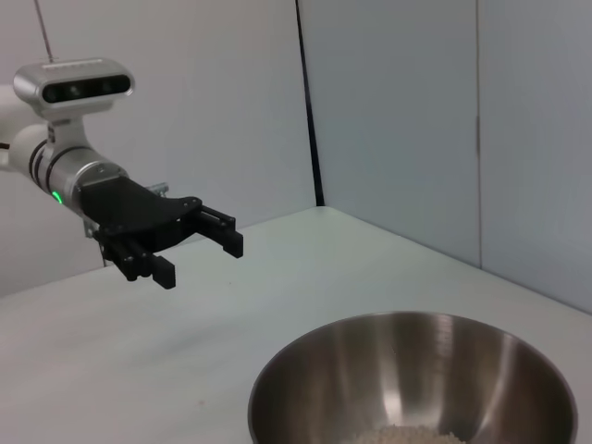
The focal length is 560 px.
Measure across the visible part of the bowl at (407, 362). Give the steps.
Physical span ≈ 21.6 cm
Opposite edges: (257, 377), (563, 377)
Apparent span = 563 − 257 = 306 px
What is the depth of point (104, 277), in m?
0.87
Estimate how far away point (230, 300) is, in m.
0.75
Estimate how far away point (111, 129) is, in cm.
85.8
